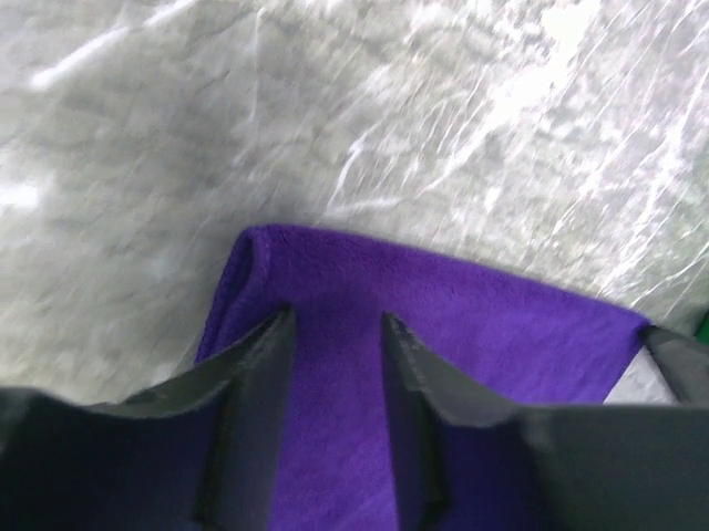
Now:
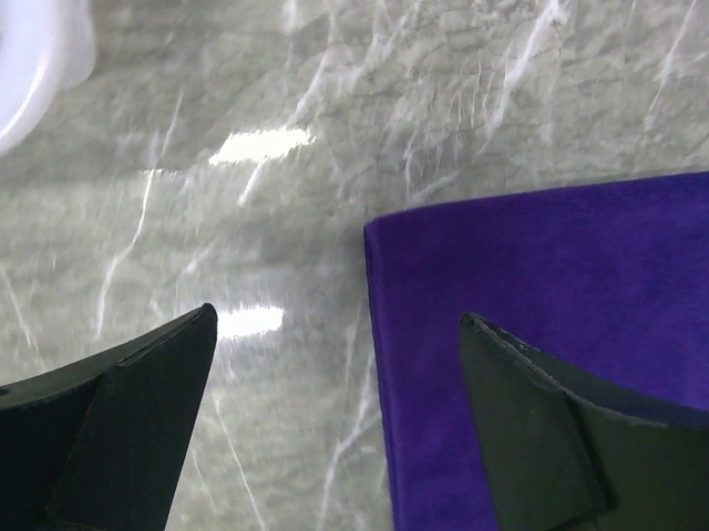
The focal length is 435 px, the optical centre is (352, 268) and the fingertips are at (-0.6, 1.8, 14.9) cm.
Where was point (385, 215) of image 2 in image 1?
[288, 221]
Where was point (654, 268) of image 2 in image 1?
[500, 366]
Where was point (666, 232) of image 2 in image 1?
[523, 336]
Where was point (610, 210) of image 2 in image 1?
[505, 306]
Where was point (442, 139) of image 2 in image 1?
[401, 151]
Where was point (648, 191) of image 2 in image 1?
[535, 297]
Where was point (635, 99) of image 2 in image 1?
[561, 200]
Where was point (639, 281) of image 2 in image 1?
[486, 375]
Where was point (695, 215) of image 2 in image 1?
[547, 328]
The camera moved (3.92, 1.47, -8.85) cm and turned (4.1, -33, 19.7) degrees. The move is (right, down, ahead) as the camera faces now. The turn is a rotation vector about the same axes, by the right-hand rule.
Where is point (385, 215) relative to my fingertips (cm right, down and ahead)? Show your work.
Match in image 1: (288, 221)
Lens distortion: small
Corrected for the turn = (288, 221) rotated by (-4.1, 33, -19.7) degrees = (538, 230)
Disparity in x = 538 − 385 = 153 px
Pixels from centre = 538 − 352 = 186 px
Depth = (focal length × move right − pixels from centre × move ahead) ÷ disparity = (435 × 3.92 − 186 × (-8.85)) ÷ 153 = (1705.2 − (-1646.1)) ÷ 153 = 3351.3 ÷ 153 = 21.9 cm
Right of the camera = (x − centre x) × depth ÷ focal length = (385 − 352) × 21.9 ÷ 435 = 1.7 cm
Down from the camera = (y − centre y) × depth ÷ focal length = (215 − 268) × 21.9 ÷ 435 = -2.7 cm
From the fingertips = (right, down, depth) − fingertips = (1.7, -2.7, 21.9) − (-0.6, 1.8, 14.9) = (2.3, -4.5, 7.0) cm
Would closing now pinch that exact spot? no
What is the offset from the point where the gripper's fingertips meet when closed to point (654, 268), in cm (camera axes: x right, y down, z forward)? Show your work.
Match in image 1: (500, 366)
Lens distortion: small
Corrected for the turn = (500, 366) rotated by (-4.1, 33, -19.7) degrees = (965, 315)
Disparity in x = 965 − 654 = 311 px
Pixels from centre = 965 − 352 = 613 px
Depth = (focal length × move right − pixels from centre × move ahead) ÷ disparity = (435 × 3.92 − 613 × (-8.85)) ÷ 311 = (1705.2 − (-5425.05)) ÷ 311 = 7130.25 ÷ 311 = 22.9 cm
Right of the camera = (x − centre x) × depth ÷ focal length = (654 − 352) × 22.9 ÷ 435 = 15.9 cm
Down from the camera = (y − centre y) × depth ÷ focal length = (268 − 268) × 22.9 ÷ 435 = 0.0 cm
From the fingertips = (right, down, depth) − fingertips = (15.9, 0.0, 22.9) − (-0.6, 1.8, 14.9) = (16.5, -1.8, 8.0) cm
Would closing now pinch that exact spot? no
